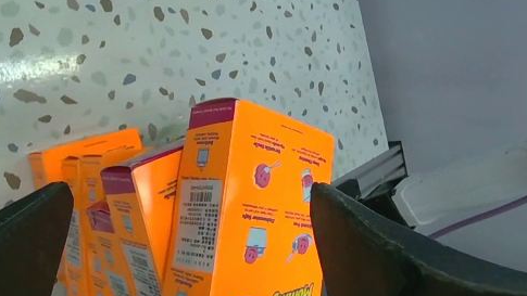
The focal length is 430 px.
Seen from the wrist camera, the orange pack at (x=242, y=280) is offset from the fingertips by 2.5 centimeters right.
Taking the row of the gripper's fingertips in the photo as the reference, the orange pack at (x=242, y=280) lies below it.
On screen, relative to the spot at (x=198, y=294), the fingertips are higher.
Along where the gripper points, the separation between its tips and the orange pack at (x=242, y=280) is 0.9 centimeters.
